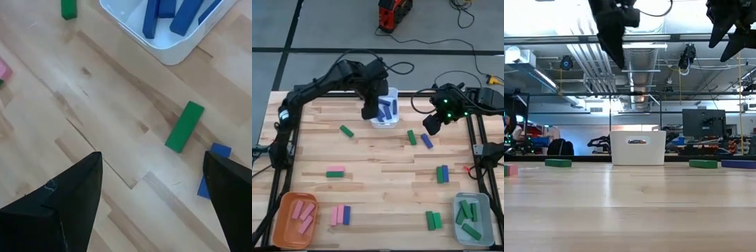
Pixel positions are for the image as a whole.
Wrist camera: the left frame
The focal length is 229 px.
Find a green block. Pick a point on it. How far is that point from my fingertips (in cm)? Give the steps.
Where the fingertips would meet: pixel (158, 163), depth ≈ 10.9 cm
Green block: pixel (185, 126), depth ≈ 32.4 cm
Forward = object depth − fingertip depth = 32.4 − 10.9 = 21.5 cm
Right of the fingertips ≈ 5.8 cm
Down from the fingertips ≈ -1.6 cm
Distance = √(forward² + right² + down²) = √(21.5² + 5.8² + (-1.6)²) = 22.3 cm
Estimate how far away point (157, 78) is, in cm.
35.9
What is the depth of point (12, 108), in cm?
43.3
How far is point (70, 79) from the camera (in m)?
0.404
